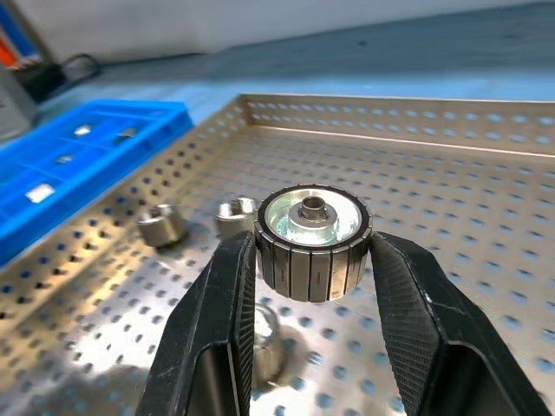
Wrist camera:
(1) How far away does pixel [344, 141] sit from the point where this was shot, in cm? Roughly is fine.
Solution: Close to 30 centimetres.
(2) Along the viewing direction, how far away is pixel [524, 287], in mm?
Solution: Approximately 161 millimetres.
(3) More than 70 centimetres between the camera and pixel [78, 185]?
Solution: no
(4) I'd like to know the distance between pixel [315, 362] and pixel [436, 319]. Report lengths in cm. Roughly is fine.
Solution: roughly 11 centimetres
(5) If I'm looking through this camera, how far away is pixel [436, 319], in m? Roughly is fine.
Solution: That's 0.06 metres.
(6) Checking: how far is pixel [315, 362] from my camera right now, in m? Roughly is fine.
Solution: I'd say 0.16 metres.
